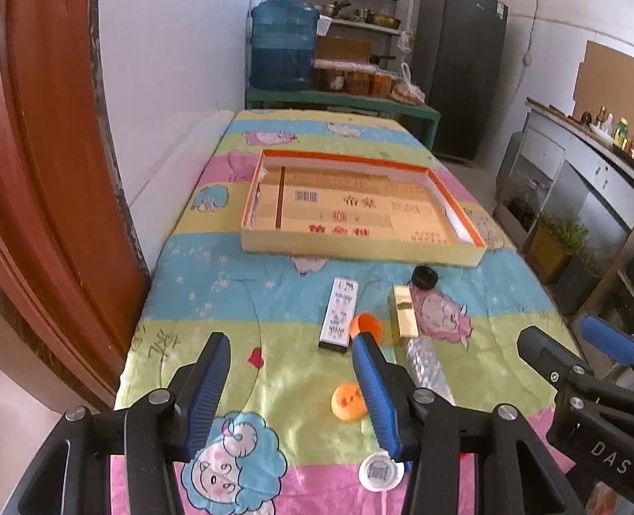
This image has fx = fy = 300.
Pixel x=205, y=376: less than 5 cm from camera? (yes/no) no
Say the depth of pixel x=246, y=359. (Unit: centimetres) Close to 22.7 cm.
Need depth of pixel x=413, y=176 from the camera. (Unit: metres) Looks like 0.505 m.
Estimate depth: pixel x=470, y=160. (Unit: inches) About 88.8 in from the camera.
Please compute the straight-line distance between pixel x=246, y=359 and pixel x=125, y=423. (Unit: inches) 6.9 in or so.
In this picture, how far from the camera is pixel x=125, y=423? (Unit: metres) 0.057 m, roughly.
